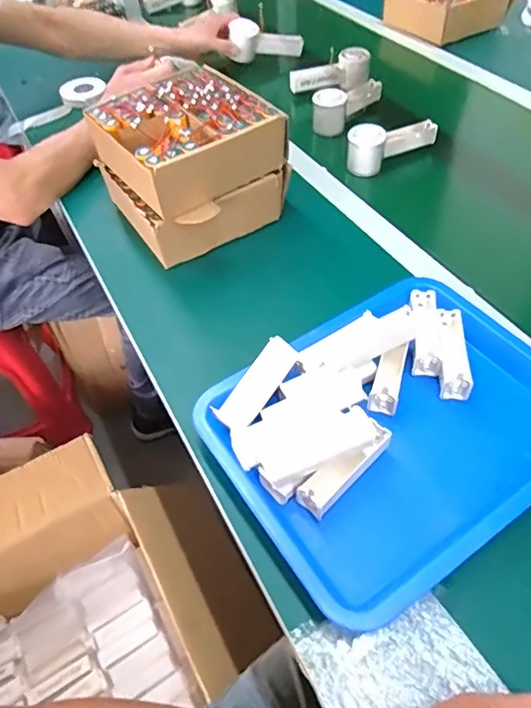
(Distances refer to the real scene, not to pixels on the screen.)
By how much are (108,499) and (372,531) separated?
516mm

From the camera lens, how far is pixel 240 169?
25.92 inches

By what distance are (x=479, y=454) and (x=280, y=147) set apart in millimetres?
447

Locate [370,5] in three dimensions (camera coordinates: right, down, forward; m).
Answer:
(0.302, -0.999, 1.482)

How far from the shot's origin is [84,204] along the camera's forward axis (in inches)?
31.92

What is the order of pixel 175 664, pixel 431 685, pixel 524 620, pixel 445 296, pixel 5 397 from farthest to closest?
pixel 5 397
pixel 175 664
pixel 445 296
pixel 524 620
pixel 431 685

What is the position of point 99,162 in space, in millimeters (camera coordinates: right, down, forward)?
(-238, -275, 742)

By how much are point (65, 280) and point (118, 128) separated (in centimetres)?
42.3

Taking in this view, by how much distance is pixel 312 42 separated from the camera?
1.598 metres

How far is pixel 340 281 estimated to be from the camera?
68.0 centimetres

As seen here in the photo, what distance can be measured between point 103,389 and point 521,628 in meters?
1.111

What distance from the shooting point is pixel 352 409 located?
48.1 centimetres

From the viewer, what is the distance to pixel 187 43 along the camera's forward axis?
1.071 meters

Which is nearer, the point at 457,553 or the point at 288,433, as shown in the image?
the point at 457,553

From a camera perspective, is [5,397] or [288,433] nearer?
[288,433]

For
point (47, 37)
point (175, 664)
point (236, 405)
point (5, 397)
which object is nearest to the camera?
point (236, 405)

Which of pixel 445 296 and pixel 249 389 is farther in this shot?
pixel 445 296

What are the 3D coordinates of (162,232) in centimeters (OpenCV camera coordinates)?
(-12.8, -15.2, 64.8)

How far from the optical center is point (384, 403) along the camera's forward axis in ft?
1.725

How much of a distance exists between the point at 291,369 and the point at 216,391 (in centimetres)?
8.1

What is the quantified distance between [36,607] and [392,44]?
141.8cm

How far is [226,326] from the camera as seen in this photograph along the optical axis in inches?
26.41

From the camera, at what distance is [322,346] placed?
55.5 cm
